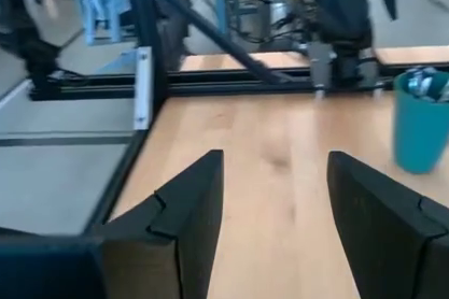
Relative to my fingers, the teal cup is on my right.
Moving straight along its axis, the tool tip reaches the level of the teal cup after 29.5 cm.
